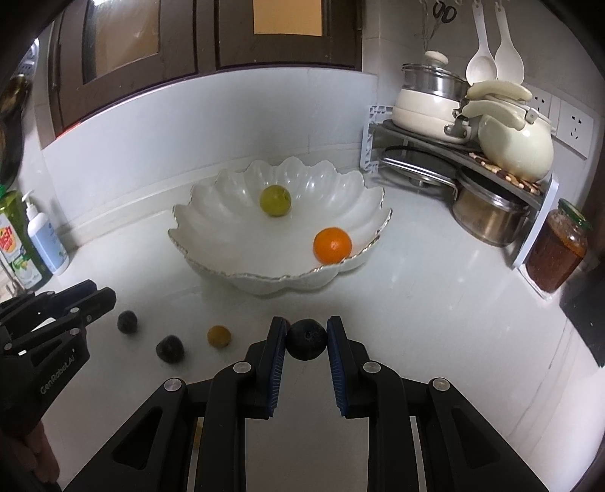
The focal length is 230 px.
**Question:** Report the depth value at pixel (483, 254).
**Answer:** 30.5 cm

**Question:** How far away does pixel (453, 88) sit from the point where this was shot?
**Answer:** 27.0 cm

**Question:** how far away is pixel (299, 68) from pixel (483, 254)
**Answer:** 48.7 cm

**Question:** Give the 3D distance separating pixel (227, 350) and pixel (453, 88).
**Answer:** 52.7 cm

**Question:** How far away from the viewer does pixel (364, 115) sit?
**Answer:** 47.4 cm

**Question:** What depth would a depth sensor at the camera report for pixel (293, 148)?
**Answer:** 46.7 cm

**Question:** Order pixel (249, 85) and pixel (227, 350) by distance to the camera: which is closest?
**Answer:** Pixel (227, 350)

